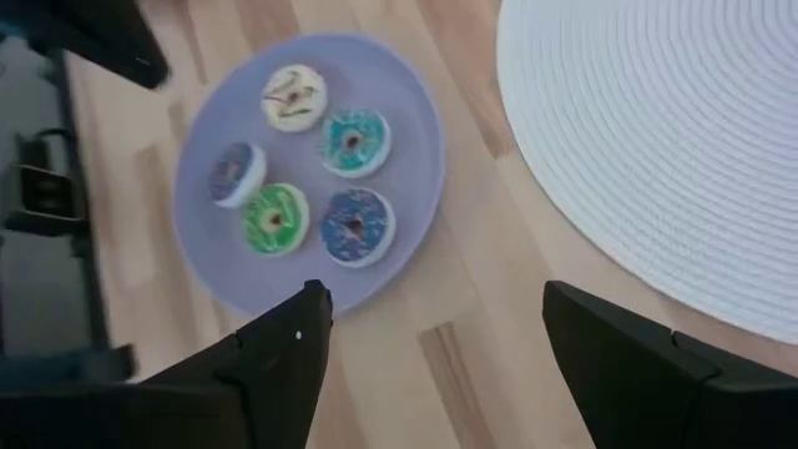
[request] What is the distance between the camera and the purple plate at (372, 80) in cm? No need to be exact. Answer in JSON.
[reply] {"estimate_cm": 28}
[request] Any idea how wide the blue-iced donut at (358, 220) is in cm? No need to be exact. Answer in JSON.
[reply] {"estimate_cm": 5}
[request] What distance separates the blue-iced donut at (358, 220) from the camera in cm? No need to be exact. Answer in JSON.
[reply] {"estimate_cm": 25}
